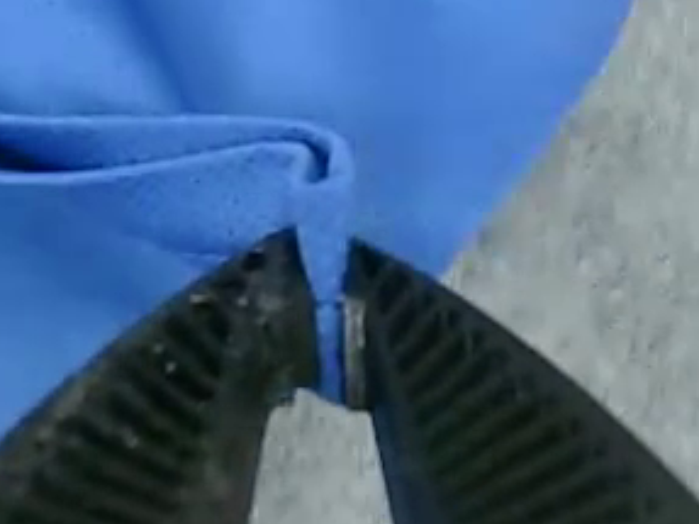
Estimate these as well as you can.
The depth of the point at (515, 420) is 10.5 cm.
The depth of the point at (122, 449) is 10.1 cm.
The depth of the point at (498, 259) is 26.7 cm.
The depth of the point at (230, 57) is 21.2 cm.
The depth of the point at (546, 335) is 27.7 cm.
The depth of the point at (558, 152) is 26.5 cm.
